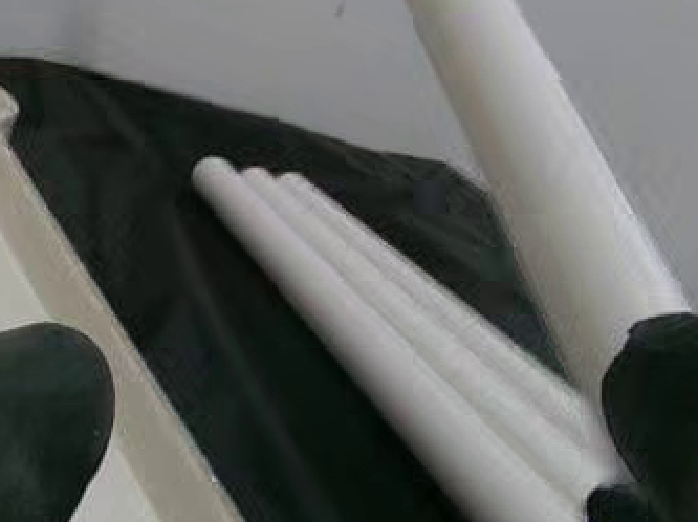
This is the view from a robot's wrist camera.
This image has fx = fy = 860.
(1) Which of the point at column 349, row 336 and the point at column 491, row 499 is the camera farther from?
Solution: The point at column 349, row 336.
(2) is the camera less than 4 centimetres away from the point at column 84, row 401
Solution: No.
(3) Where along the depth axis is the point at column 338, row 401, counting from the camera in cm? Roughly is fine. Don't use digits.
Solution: Thirty-six centimetres.
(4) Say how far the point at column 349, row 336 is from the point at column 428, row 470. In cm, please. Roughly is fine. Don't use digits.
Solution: Seven centimetres.
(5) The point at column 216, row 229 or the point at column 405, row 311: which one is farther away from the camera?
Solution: The point at column 216, row 229.
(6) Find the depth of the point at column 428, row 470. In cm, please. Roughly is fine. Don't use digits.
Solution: Thirty-four centimetres.
